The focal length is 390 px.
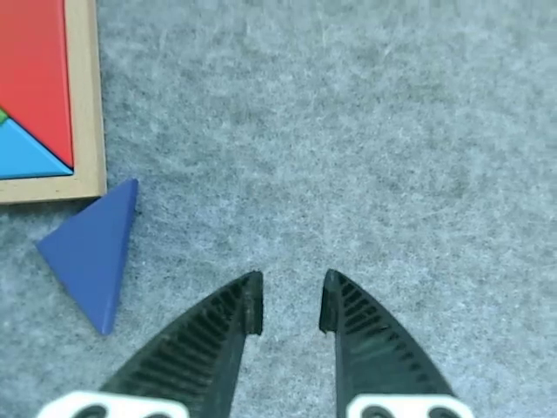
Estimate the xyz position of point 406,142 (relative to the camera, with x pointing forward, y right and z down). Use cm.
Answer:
(17.7, 5.3, -3.0)

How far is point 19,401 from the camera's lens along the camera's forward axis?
0.162 meters

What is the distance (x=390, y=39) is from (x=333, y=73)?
3.0cm

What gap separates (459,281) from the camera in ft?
0.575

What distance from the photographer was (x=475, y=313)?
0.175m

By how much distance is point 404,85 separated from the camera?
17.9 centimetres

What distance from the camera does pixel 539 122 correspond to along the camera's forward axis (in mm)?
181

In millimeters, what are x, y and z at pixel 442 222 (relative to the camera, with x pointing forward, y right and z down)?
(176, 69, 6)

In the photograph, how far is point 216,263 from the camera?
17.0 cm

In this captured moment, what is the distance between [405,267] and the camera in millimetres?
175

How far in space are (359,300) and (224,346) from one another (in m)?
0.040

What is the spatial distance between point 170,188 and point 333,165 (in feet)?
0.238

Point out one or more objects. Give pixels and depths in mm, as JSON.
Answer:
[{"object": "dark-blue triangle", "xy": [91, 252], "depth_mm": 158}]

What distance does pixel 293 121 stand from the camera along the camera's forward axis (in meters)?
0.175

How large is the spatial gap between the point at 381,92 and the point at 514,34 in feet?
0.228
